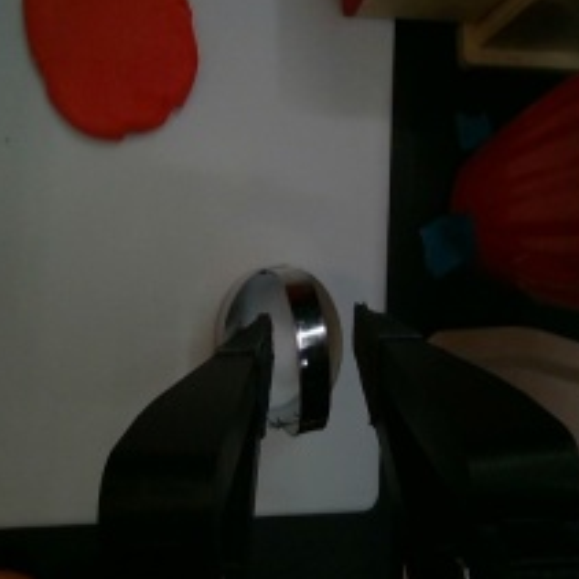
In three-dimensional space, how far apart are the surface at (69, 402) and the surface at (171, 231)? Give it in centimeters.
7.2 centimeters

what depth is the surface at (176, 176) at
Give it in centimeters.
19.8 centimeters

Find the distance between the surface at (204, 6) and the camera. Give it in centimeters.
19.9 centimeters

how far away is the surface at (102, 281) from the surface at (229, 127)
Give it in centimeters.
7.8 centimeters

